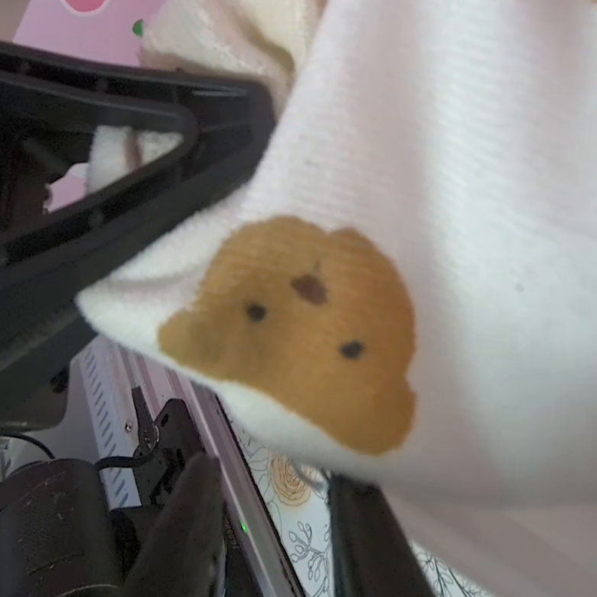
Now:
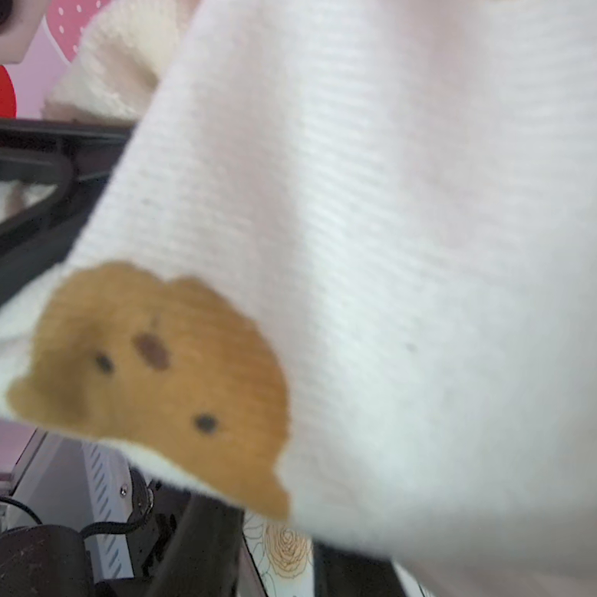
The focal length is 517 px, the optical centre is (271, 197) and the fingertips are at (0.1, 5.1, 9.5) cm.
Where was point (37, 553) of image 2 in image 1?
[60, 483]
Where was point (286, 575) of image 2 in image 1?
[291, 504]
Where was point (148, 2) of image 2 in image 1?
out of view
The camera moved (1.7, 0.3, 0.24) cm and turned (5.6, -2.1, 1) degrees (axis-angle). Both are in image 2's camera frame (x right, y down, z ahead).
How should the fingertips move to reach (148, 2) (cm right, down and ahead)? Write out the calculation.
Same point in image 1: out of view, so can't triangulate
Depth ≈ 8.7 cm
Right of the camera ≈ -2.1 cm
Down from the camera ≈ -3.1 cm
Offset = (right, down, depth) - fingertips = (-2.1, -3.1, 8.7) - (0.1, 5.1, 9.5) = (-2.2, -8.2, -0.8) cm
Between the fingers? no
